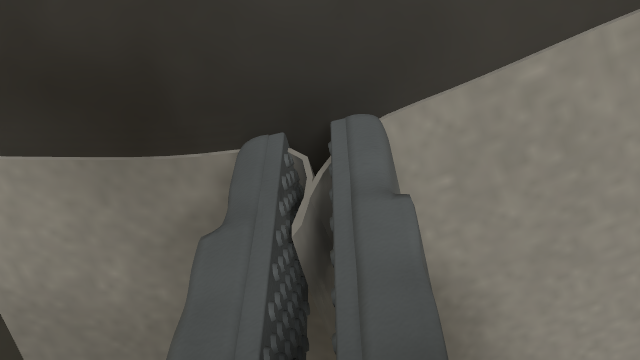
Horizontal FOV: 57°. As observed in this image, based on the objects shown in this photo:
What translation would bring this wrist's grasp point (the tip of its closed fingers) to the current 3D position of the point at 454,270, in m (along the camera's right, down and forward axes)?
(0.033, 0.034, 0.001)

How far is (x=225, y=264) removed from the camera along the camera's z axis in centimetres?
9.2

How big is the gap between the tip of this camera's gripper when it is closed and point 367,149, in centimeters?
3.7

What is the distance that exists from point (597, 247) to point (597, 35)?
55 mm

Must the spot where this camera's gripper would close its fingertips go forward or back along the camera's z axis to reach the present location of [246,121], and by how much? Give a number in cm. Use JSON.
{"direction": "back", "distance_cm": 1.8}

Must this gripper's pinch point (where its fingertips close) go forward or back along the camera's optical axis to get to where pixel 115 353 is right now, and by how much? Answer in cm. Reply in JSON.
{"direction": "forward", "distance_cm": 2.0}

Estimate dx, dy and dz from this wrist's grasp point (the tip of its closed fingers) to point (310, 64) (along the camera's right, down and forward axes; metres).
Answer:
(-0.002, -0.011, -0.025)

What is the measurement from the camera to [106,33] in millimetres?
117

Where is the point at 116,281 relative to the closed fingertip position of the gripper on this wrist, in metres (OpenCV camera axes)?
(-0.052, 0.038, 0.005)

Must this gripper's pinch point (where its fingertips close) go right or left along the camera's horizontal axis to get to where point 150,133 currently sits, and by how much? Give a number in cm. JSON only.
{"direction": "left", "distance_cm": 3.7}

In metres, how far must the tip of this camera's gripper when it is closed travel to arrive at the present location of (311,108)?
0.020

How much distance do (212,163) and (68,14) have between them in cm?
4.1

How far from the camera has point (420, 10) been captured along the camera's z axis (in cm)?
11.4

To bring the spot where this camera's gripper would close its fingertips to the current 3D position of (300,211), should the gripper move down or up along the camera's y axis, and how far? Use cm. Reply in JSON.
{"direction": "down", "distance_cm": 1.8}

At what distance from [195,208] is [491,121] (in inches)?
2.69

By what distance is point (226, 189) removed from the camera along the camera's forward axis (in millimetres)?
134

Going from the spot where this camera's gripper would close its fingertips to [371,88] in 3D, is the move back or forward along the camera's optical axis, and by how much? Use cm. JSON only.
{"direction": "back", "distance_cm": 2.2}

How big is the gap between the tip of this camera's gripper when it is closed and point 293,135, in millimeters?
17

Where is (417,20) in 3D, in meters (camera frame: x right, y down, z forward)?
(0.019, -0.031, 0.115)

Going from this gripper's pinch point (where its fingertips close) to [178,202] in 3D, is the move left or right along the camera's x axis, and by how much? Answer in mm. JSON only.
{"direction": "left", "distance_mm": 32}
